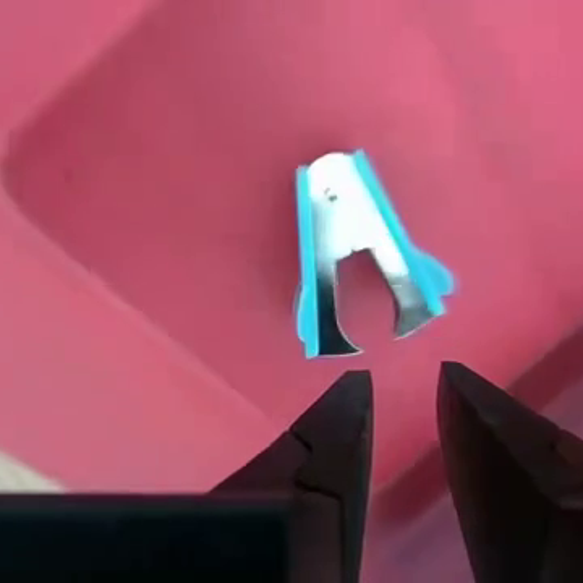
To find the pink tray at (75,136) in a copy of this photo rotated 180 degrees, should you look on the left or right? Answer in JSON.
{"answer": "right"}

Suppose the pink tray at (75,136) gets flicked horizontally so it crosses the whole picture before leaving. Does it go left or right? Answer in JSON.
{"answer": "right"}

